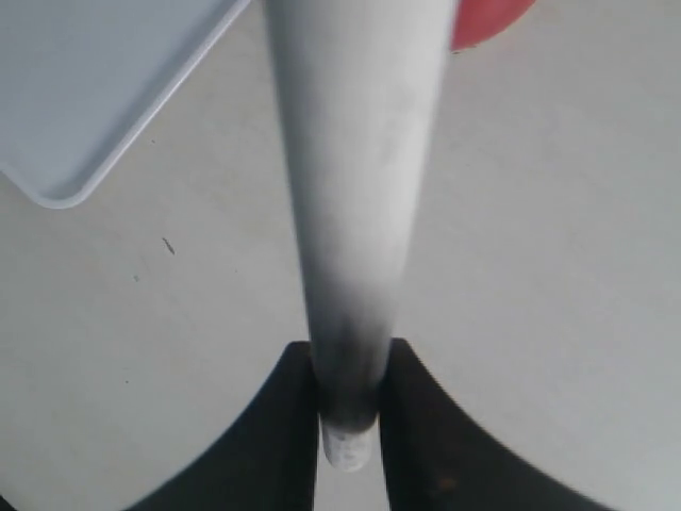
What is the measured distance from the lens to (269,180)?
1.170 feet

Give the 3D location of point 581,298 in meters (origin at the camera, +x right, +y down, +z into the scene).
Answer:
(0.151, 0.040, 0.329)

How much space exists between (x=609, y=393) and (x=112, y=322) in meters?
0.328

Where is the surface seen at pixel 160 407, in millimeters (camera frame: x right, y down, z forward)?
(-122, 118, 360)

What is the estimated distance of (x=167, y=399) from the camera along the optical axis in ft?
1.181

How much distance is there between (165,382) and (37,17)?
275mm

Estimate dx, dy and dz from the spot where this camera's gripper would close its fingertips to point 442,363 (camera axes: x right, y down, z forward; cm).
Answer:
(6.5, 4.9, 21.7)

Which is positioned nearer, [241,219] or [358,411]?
[358,411]

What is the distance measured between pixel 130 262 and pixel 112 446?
4.99 inches

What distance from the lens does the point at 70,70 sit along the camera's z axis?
375 mm

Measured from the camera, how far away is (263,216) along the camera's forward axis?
0.356 m

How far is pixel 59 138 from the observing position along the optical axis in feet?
1.231

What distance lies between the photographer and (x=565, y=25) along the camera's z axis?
336 millimetres

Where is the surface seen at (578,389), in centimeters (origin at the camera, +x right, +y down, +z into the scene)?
(14.8, 9.6, 32.7)

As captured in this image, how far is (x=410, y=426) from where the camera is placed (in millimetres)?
82

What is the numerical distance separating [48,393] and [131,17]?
0.884 ft

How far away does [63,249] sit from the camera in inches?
14.70

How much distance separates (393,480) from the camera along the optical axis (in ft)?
0.333

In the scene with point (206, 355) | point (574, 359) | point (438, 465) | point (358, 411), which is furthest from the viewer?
point (206, 355)

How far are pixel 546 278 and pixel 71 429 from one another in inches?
13.22

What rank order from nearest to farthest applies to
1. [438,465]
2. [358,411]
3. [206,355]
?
1. [438,465]
2. [358,411]
3. [206,355]

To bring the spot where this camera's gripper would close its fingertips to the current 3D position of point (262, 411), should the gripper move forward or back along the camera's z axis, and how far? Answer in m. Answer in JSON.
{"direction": "back", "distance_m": 0.033}

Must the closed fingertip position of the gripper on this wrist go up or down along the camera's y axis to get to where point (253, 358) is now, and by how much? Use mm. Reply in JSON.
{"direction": "down", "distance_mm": 50}

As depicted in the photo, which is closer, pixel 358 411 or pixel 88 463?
pixel 358 411

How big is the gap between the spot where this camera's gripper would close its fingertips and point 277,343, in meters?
0.239

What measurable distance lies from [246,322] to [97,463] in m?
0.143

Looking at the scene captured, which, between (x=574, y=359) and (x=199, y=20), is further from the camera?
(x=199, y=20)
